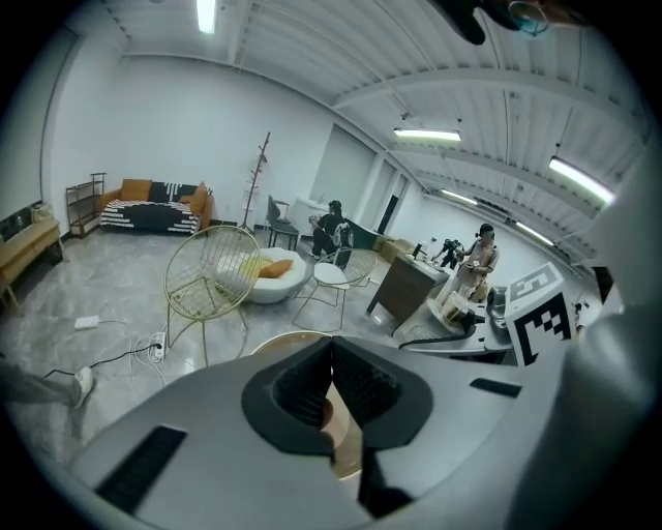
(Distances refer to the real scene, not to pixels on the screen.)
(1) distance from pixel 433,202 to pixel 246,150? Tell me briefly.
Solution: The 3D distance between pixel 433,202 and pixel 246,150 comes to 5.77 m.
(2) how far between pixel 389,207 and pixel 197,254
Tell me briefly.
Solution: The 3D distance between pixel 389,207 and pixel 197,254 comes to 5.14 m.
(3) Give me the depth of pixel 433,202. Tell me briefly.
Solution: The z-distance from the camera to pixel 433,202 is 4.79 m.
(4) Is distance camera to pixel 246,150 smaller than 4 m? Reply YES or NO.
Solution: YES
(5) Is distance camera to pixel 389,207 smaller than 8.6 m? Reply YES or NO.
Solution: YES
